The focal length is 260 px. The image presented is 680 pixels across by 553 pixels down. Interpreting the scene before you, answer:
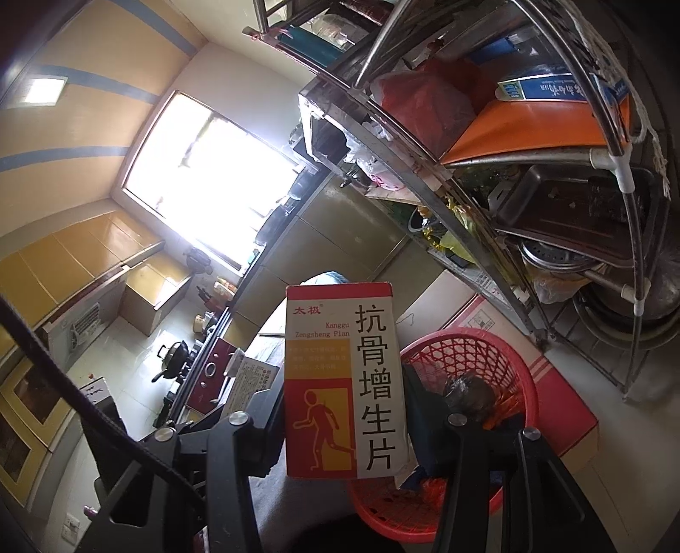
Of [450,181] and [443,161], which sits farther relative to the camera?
[450,181]

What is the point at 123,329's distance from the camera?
151.3 centimetres

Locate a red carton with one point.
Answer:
(561,409)

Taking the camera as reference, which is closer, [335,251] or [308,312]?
[308,312]

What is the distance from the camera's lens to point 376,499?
23.7cm

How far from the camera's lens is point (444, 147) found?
15.08 inches

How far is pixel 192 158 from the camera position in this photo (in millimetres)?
1854

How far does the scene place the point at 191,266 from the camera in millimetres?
2197

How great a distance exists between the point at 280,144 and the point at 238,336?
160.7cm

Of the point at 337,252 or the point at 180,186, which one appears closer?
the point at 337,252

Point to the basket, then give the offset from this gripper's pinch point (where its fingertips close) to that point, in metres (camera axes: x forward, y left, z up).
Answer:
(476,353), offset (0.146, -0.154, -0.026)

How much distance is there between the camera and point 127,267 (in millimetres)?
1373

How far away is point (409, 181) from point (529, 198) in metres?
0.240

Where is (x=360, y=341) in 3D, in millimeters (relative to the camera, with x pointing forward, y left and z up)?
(103, -6, -16)

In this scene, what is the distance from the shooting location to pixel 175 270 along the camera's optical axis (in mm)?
2046

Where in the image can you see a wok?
(174, 353)

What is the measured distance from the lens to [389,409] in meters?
0.092

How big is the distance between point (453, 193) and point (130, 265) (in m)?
2.194

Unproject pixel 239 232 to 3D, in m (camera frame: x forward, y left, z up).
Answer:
(2.249, 0.977, 0.634)

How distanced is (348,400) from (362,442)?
0.017 meters
